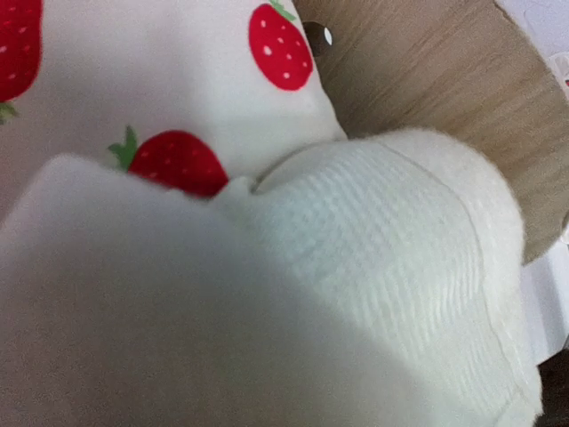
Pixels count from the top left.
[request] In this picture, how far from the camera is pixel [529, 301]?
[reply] 241 millimetres
